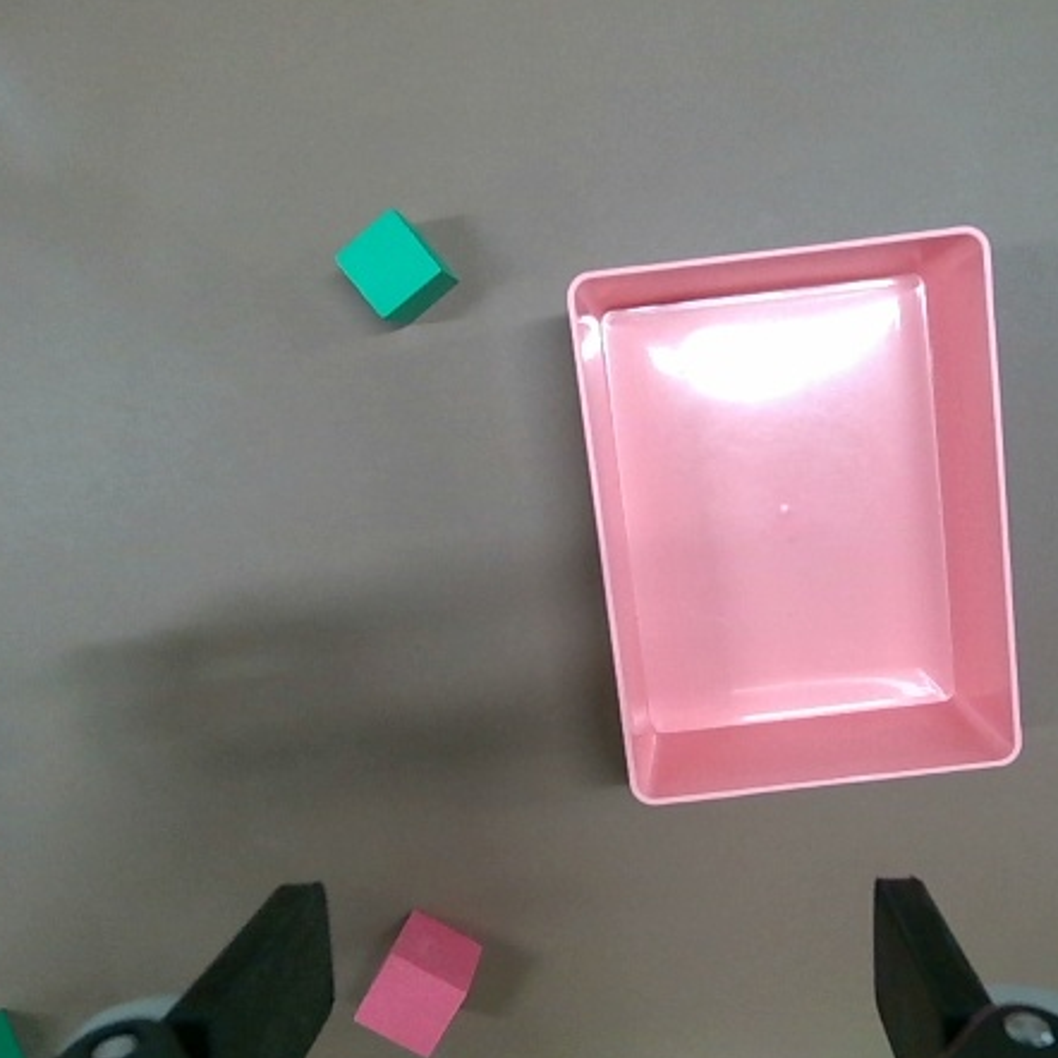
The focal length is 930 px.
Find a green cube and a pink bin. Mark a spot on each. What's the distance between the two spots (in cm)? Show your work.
Green cube: pixel (396, 266), depth ≈ 56.9 cm
Pink bin: pixel (984, 506), depth ≈ 56.6 cm
Difference in the image plane ≈ 39.1 cm
Depth difference = 56.9 - 56.6 = 0.3 cm
Distance = √(difference in the image plane² + depth difference²) = √(39.1² + 0.3²) = 39.1 cm
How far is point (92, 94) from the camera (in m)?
0.605
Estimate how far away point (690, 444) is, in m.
0.633
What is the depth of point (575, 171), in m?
0.608
